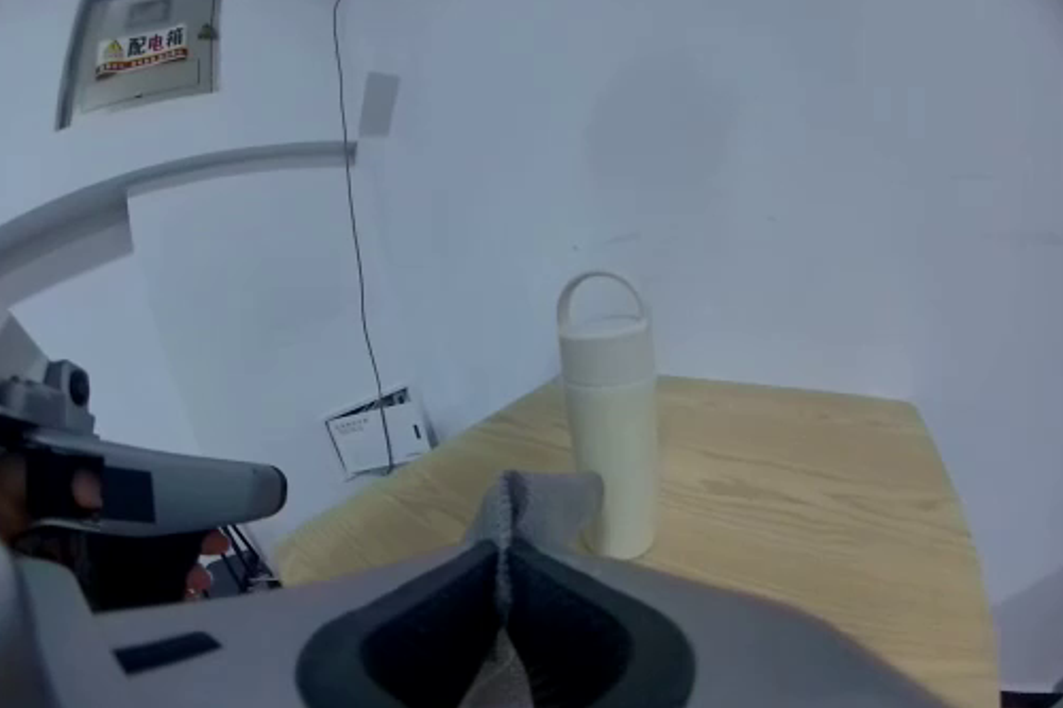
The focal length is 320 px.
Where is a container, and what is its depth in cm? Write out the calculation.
Position in the image: (606, 413)
Edges: (569, 417), (656, 412)
Size in pixels = √((656 − 569)² + (417 − 412)²) = 87 px
True size ≈ 5.4 cm
Depth = focal length × true size ÷ size in pixels = 320 × 5.4 ÷ 87 = 19.9 cm
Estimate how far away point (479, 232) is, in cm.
72.9
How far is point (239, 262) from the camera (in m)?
0.689
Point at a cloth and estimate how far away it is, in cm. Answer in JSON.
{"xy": [532, 509], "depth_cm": 12.3}
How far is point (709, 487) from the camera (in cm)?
26.9
